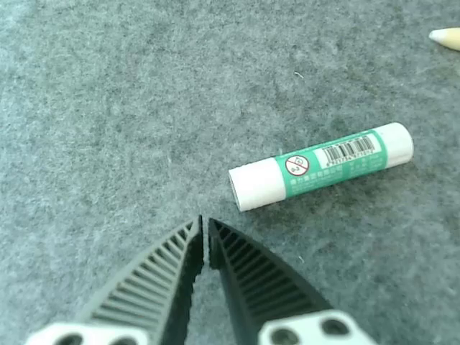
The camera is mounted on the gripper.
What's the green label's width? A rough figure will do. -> 0.02 metres
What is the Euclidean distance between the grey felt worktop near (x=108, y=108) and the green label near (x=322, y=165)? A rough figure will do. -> 0.11 metres
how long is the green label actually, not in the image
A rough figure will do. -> 0.05 metres
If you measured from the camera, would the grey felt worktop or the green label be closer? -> the green label
